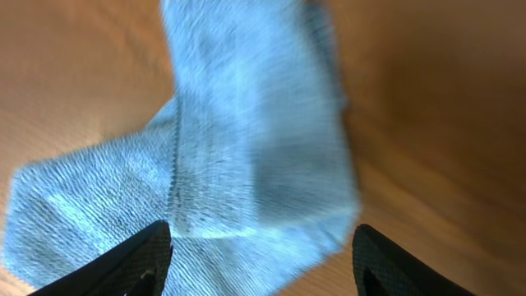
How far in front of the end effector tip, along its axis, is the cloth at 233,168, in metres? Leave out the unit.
0.096
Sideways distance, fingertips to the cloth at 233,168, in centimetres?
left 2.0
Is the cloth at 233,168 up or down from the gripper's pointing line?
down
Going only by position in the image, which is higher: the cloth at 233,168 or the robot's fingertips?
the cloth at 233,168
